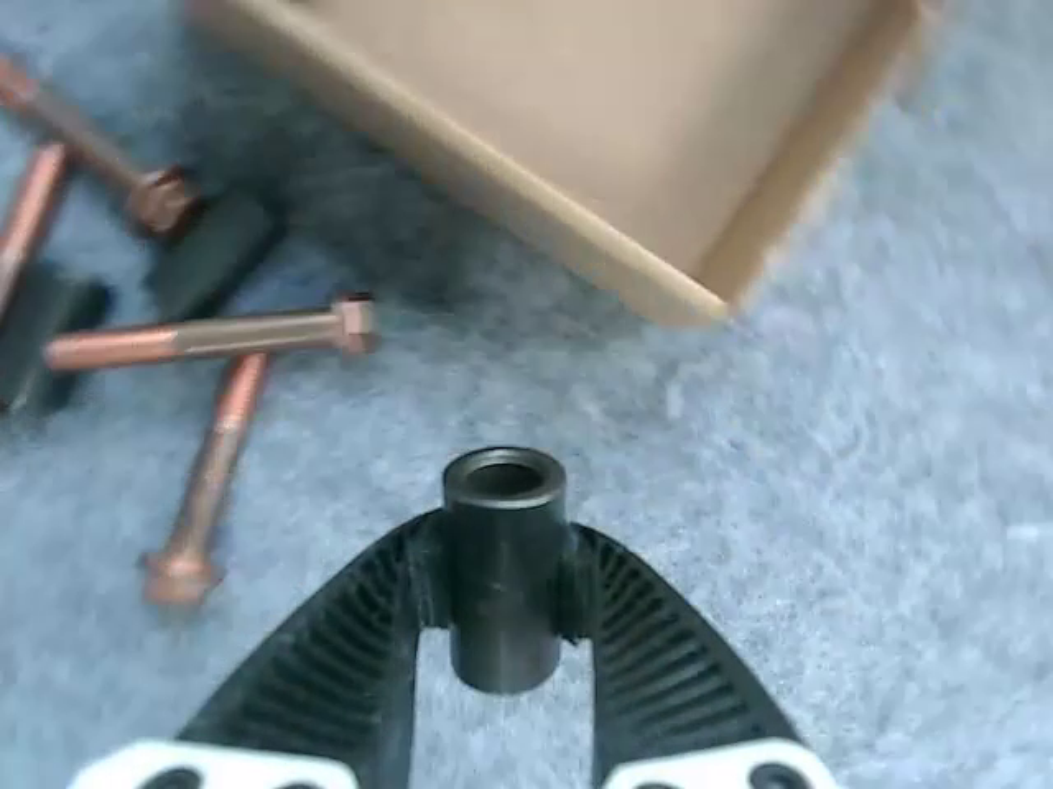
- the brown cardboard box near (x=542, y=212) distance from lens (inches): 6
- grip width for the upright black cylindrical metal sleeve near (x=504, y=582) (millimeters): 17
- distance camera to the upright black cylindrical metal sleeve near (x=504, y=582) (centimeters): 11
